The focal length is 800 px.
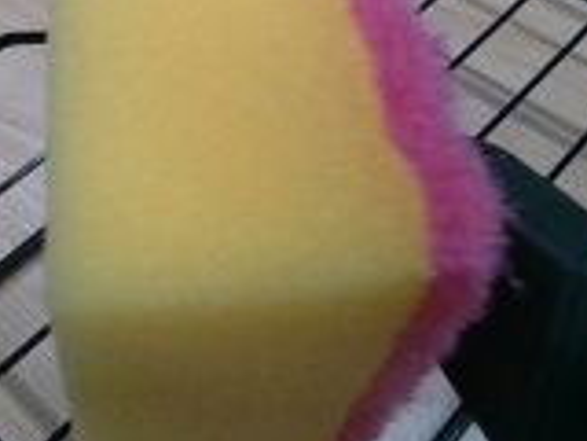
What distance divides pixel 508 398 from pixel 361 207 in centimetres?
4.7

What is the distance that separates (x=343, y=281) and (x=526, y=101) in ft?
0.720

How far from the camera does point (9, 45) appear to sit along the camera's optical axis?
0.805ft

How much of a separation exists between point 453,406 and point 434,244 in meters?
0.157

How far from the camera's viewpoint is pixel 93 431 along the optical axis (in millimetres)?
67

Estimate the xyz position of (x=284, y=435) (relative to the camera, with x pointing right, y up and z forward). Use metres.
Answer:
(-0.001, -0.019, 0.074)

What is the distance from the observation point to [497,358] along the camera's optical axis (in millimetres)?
93

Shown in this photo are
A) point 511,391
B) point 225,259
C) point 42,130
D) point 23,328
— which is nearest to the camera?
point 225,259

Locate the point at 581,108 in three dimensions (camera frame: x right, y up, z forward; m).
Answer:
(0.083, 0.034, 0.257)

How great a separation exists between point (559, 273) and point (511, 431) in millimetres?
19

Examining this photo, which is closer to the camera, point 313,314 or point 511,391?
point 313,314

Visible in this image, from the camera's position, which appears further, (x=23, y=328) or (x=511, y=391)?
(x=23, y=328)

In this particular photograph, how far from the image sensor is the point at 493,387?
0.308 feet

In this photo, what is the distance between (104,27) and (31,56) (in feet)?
0.664

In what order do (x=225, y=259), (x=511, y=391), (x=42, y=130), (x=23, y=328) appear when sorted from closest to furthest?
(x=225, y=259) < (x=511, y=391) < (x=23, y=328) < (x=42, y=130)

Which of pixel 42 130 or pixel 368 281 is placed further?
pixel 42 130

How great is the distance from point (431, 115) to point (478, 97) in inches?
8.15

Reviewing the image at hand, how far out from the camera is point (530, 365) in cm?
8.7

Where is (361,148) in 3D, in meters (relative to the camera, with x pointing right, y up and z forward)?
(0.004, 0.005, 0.054)

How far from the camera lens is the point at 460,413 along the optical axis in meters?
0.197

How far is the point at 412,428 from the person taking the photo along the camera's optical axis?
195mm

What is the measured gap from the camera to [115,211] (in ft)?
0.166

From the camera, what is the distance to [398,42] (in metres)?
0.060
